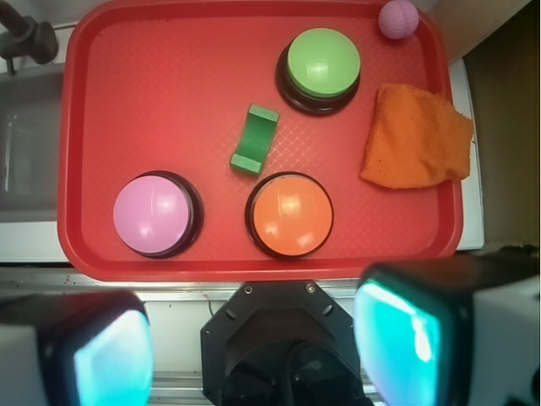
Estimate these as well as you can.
the red tray at (x=168, y=85) depth value ... 28.6 cm.
depth to point (x=151, y=240) ... 24.5 cm.
farther one between point (x=136, y=197) and point (x=182, y=129) ... Point (x=182, y=129).
distance point (x=161, y=285) to the red tray at (x=168, y=85) ... 20.5 cm.
3D dist point (x=182, y=129) to point (x=455, y=230) ... 29.8 cm.
